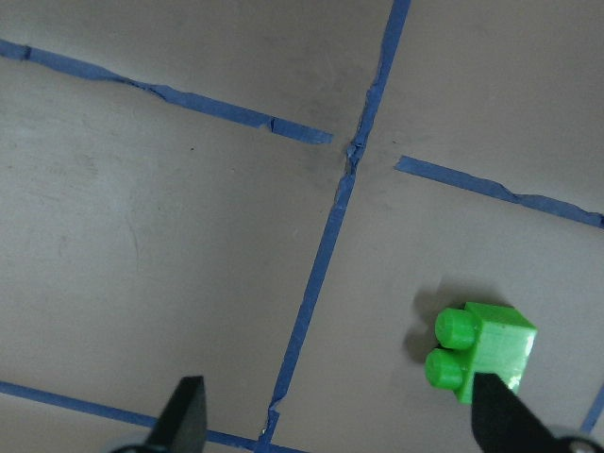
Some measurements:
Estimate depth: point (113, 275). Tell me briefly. Around 30.8 cm.
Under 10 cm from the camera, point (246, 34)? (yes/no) no
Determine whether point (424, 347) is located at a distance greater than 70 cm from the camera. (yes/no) no
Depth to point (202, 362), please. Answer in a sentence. That's 32.6 cm.
